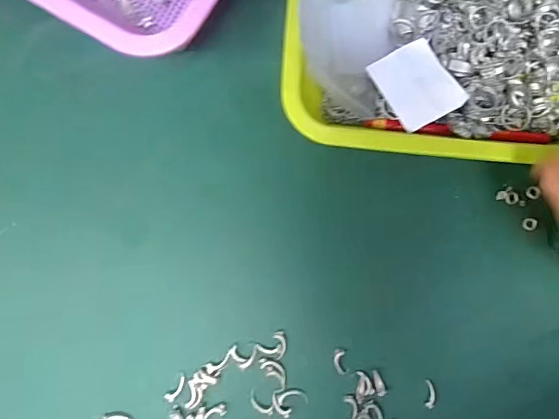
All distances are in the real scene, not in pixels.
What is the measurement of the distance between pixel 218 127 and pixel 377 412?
0.882 ft

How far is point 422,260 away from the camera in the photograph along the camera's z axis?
35.2 cm

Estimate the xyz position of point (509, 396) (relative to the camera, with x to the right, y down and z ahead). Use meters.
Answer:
(0.190, 0.154, 0.333)

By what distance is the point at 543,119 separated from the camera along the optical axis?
0.334 meters

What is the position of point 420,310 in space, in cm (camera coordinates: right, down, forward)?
(12.0, 8.5, 35.1)

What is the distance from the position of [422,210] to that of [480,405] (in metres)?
0.167

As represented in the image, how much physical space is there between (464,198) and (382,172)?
0.240ft

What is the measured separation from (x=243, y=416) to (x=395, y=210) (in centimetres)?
20.4

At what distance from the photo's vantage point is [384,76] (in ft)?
1.064

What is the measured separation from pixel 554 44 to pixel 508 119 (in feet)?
0.234

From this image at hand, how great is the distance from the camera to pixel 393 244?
0.358 meters

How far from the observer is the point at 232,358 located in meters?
0.353

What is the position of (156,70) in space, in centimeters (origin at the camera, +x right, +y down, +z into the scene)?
(-9.6, -11.4, 36.4)

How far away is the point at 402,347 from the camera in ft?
1.149

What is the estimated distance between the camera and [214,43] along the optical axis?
36.3cm

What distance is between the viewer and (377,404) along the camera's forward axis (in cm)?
34.4

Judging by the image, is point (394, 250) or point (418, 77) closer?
point (418, 77)

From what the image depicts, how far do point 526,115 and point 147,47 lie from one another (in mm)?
296

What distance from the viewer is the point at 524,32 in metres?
0.328
